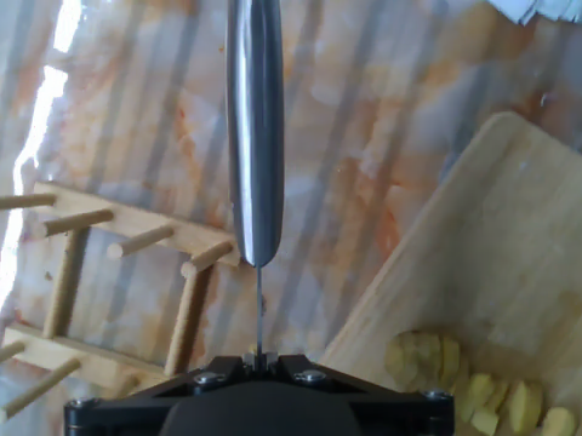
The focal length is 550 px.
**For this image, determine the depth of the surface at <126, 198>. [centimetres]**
39.4

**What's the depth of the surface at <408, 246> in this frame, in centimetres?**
36.4

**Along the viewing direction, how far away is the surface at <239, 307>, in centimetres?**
39.6

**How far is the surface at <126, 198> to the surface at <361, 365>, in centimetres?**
20.4

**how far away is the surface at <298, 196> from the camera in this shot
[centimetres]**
38.4

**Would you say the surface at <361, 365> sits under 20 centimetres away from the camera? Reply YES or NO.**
NO

